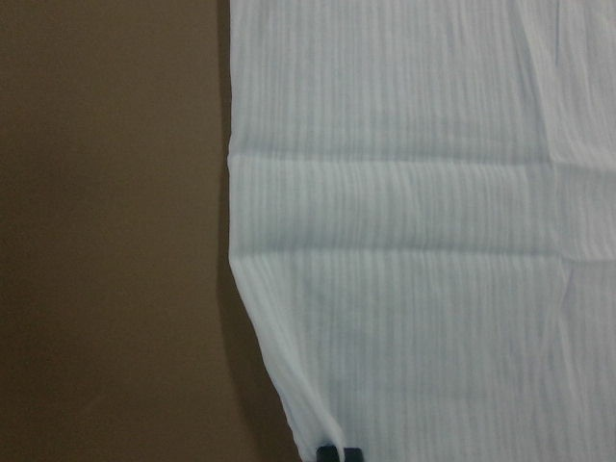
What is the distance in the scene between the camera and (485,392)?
182 mm

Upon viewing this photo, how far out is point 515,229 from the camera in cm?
19.7

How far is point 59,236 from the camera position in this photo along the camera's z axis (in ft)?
0.562

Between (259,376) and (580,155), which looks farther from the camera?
(580,155)

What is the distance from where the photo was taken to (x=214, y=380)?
0.169m

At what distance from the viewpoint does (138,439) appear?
162 millimetres

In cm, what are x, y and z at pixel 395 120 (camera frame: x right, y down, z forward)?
(3.8, -5.0, 19.9)

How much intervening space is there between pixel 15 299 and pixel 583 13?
287 millimetres

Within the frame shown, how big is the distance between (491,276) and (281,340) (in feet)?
0.306

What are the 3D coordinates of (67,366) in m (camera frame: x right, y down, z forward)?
(-0.088, 0.048, 0.163)

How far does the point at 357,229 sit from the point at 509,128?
8.8 centimetres

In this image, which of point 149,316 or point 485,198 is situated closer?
point 149,316

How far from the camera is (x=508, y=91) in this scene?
20.9 cm

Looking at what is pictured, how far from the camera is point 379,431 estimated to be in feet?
0.567

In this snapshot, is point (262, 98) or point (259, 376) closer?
point (259, 376)

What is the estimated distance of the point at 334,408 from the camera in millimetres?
172

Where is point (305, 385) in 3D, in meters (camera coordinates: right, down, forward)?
(-0.001, 0.057, 0.169)

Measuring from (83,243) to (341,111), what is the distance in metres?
0.119

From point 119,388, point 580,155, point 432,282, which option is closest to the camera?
point 119,388

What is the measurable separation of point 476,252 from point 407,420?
7.5 centimetres

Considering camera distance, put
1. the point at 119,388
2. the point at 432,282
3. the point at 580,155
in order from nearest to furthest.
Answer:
1. the point at 119,388
2. the point at 432,282
3. the point at 580,155

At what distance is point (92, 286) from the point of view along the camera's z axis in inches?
6.67

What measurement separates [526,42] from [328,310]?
161 millimetres
